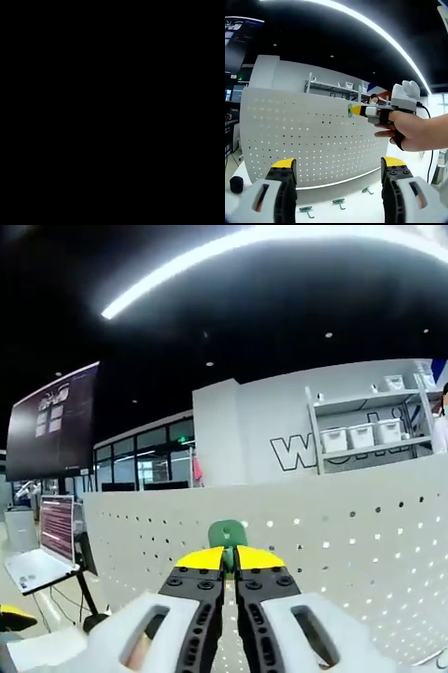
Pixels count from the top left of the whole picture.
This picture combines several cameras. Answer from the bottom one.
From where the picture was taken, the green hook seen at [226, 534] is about 0.120 metres away.
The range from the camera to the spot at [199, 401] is 3.035 metres.
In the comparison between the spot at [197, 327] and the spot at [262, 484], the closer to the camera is the spot at [262, 484].
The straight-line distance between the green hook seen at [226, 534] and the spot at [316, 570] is 0.107 metres.
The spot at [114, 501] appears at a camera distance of 0.267 metres.
